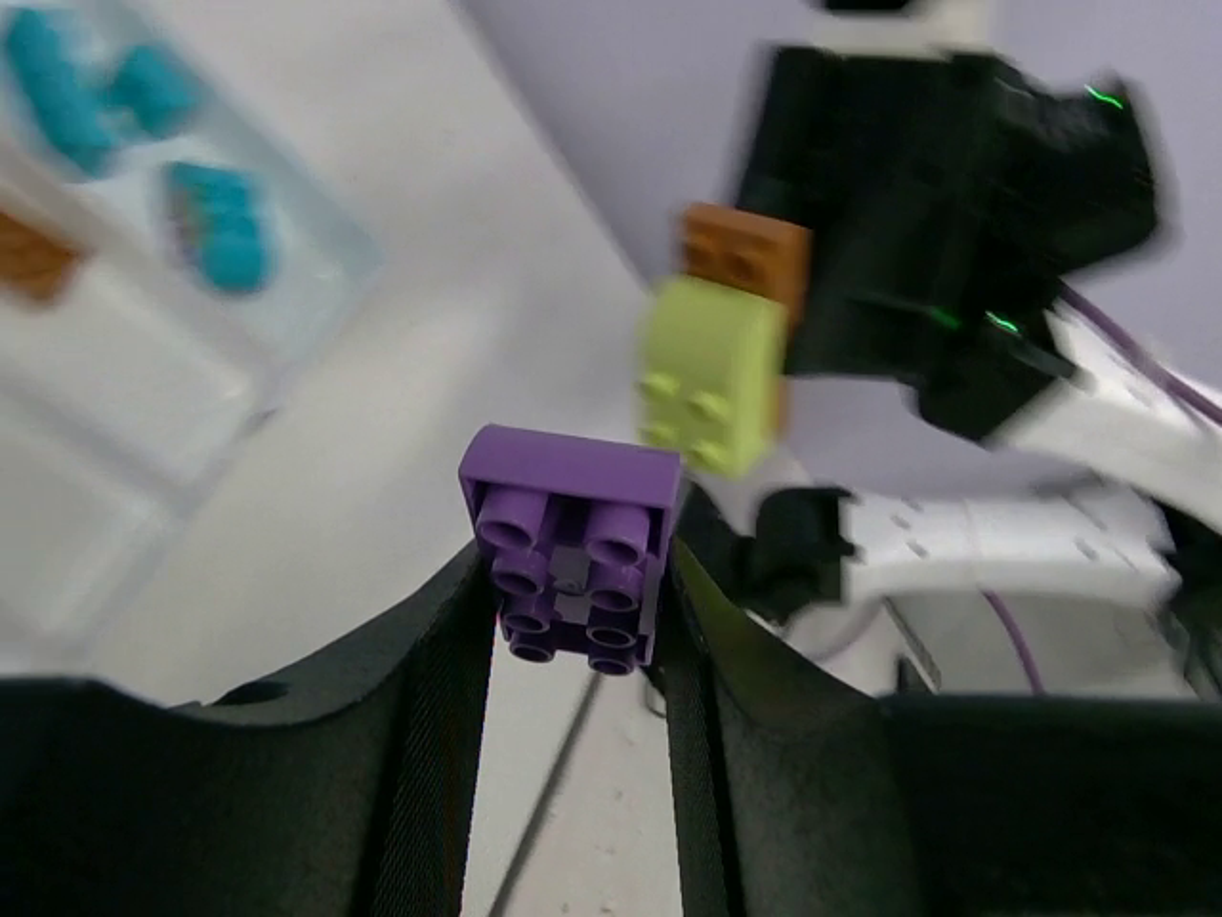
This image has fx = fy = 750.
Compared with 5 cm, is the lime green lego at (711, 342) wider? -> no
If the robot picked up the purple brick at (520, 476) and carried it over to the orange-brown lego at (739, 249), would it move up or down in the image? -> up
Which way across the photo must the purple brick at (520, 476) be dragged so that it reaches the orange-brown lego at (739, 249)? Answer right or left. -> right
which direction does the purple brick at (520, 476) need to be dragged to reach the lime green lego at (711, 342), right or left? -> right
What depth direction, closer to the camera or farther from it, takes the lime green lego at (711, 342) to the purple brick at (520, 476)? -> closer
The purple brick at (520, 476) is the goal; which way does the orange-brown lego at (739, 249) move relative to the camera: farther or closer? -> closer
